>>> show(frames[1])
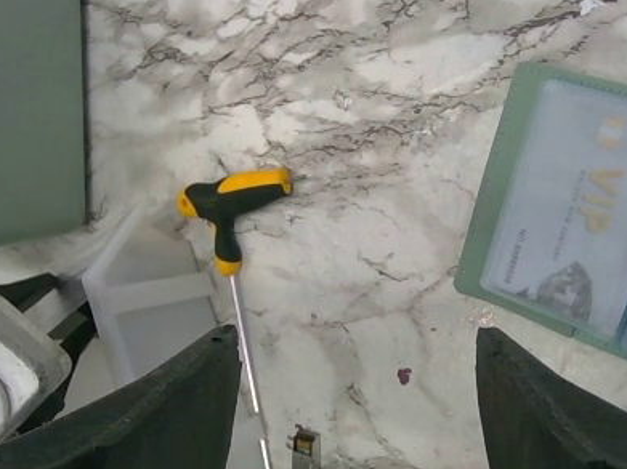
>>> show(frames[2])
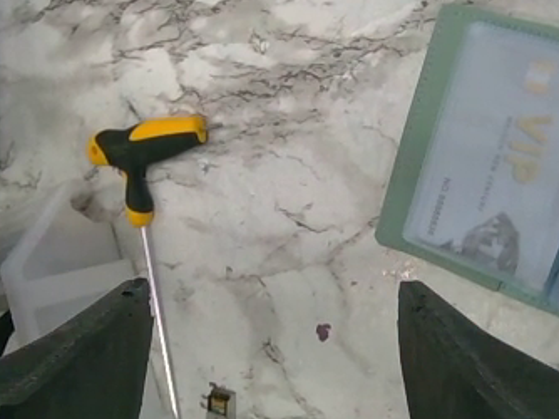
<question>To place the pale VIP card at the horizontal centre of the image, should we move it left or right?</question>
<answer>left</answer>
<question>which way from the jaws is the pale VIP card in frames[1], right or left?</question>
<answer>right</answer>
